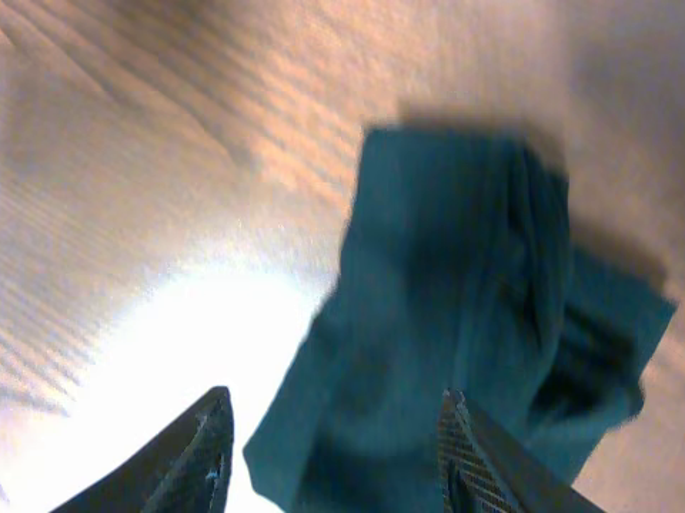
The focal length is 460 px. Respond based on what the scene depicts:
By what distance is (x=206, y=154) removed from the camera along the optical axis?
28.0cm

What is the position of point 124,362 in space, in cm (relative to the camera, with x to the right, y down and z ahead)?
(-13.2, 6.5, 27.9)

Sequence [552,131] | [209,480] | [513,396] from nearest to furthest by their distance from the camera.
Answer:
[209,480], [513,396], [552,131]

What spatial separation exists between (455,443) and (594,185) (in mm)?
231

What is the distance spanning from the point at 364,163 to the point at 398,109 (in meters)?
0.039

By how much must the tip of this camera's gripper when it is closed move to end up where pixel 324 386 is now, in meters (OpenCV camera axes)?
(-0.009, 0.039, 0.167)

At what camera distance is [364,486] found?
260mm

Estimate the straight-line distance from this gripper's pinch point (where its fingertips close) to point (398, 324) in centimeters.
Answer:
16.5

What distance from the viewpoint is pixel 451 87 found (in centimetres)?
27.1

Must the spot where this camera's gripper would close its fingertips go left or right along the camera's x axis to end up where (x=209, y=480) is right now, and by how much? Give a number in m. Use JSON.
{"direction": "left", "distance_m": 0.022}

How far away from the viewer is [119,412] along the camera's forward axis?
0.278 m

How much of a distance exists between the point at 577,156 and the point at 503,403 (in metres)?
0.146

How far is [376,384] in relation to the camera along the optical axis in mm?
258

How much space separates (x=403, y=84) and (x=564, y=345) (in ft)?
0.565

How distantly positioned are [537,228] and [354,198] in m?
0.102

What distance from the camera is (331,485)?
0.260 m

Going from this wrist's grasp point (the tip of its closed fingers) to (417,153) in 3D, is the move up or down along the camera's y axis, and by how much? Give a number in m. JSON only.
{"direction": "up", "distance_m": 0.094}

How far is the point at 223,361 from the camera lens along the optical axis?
0.275 m

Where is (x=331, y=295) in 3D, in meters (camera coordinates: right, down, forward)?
(-0.006, 0.023, 0.271)

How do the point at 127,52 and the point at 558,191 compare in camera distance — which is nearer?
the point at 558,191

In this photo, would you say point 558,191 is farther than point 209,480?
Yes

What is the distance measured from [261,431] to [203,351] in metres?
0.058

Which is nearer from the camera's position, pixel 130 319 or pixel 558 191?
pixel 558 191

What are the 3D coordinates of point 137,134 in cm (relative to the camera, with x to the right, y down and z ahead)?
(-12.7, -7.6, 28.4)

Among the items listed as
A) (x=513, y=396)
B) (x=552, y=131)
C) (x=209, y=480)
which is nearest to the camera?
(x=209, y=480)

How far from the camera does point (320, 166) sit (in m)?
0.275

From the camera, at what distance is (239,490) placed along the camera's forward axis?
0.272 m
